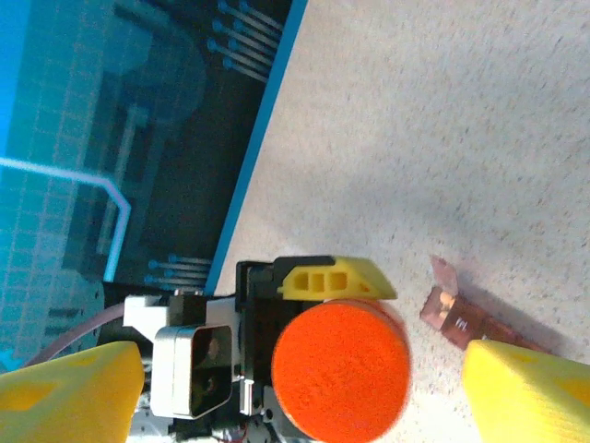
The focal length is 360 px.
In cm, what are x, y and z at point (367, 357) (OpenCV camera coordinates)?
(2.5, 4.7, 12.8)

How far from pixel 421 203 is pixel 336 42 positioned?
33.6 centimetres

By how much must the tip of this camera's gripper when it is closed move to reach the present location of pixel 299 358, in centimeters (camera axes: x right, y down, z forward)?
(0.0, 1.5, 4.2)

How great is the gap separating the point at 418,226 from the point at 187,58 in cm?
54.4

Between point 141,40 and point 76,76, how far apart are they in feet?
0.42

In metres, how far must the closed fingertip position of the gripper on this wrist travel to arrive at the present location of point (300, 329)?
0.04

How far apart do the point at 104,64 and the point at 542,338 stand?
0.72m

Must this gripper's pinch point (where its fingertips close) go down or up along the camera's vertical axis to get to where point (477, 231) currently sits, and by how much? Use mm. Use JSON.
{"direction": "up", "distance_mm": 29}

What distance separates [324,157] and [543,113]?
0.994ft

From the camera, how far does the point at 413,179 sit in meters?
0.42

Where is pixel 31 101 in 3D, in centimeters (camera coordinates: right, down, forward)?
(-43.1, -20.1, 58.2)

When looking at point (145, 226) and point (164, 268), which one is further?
point (164, 268)

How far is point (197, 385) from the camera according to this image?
0.17m

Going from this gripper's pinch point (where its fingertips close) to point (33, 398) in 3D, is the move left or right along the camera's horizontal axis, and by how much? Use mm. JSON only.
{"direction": "left", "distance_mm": 53}

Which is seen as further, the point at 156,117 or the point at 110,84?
the point at 156,117

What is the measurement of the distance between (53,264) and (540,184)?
0.77m

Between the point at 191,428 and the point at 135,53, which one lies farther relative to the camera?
the point at 135,53

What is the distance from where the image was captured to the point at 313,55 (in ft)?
2.08

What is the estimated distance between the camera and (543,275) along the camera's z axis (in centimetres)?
30.0

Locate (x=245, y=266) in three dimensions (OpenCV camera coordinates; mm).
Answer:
(-34, 27, 242)

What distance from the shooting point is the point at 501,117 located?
1.150 feet

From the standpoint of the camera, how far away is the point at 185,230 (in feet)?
2.60

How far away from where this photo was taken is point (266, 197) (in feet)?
2.24

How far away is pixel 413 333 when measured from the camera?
0.39m

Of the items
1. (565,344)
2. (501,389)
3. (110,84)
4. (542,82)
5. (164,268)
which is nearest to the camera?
(501,389)

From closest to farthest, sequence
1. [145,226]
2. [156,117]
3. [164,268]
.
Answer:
[156,117]
[145,226]
[164,268]

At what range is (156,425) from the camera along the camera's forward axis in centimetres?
49.3
